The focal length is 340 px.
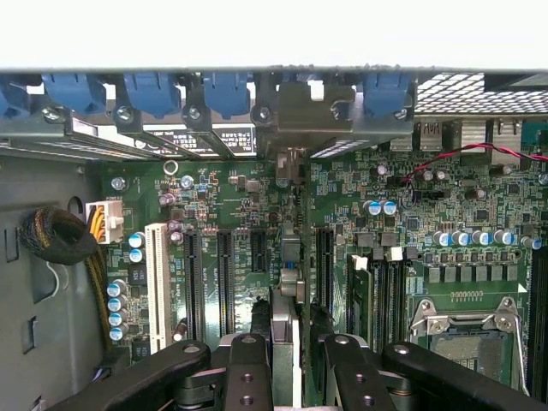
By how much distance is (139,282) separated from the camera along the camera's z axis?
0.674 feet

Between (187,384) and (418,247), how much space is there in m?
0.17

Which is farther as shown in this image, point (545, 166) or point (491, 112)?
point (545, 166)

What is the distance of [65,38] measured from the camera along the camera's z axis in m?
0.05

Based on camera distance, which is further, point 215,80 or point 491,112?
point 491,112

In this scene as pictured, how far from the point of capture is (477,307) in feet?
0.72

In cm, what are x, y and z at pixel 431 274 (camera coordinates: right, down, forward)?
(10.1, 4.1, 21.4)

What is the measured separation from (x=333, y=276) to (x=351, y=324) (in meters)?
0.03

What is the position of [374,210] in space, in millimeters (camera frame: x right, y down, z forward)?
(62, 0, 205)

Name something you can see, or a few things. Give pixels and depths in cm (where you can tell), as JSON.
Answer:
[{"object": "gpu", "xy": [288, 282]}, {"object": "motherboard", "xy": [411, 257], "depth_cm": 20.8}]

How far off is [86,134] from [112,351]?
0.15m

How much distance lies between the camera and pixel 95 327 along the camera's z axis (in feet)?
0.66

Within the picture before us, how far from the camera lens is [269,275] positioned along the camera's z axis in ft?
0.70

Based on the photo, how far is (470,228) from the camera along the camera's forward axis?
0.22m

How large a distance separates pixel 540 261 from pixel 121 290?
0.880 ft

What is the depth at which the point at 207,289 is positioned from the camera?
8.32 inches

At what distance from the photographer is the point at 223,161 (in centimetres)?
20.7

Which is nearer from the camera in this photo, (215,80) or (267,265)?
(215,80)
